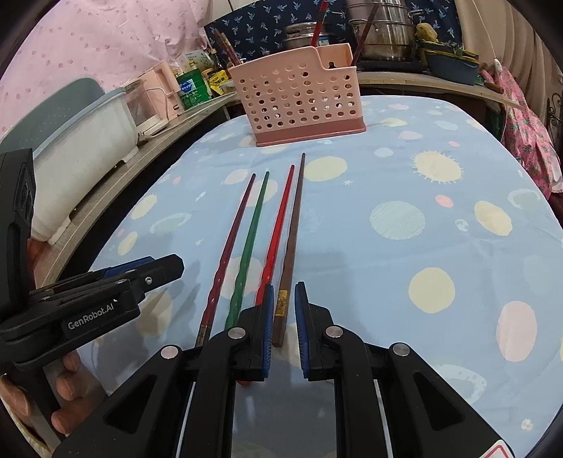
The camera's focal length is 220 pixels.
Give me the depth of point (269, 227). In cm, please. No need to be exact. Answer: 20 centimetres.
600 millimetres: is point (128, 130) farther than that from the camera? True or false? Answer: False.
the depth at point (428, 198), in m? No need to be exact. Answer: 0.17 metres.
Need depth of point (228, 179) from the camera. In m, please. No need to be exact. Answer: 0.30 metres.
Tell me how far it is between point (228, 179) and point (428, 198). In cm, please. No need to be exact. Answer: 25 centimetres.
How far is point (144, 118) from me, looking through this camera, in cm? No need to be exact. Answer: 60 centimetres.
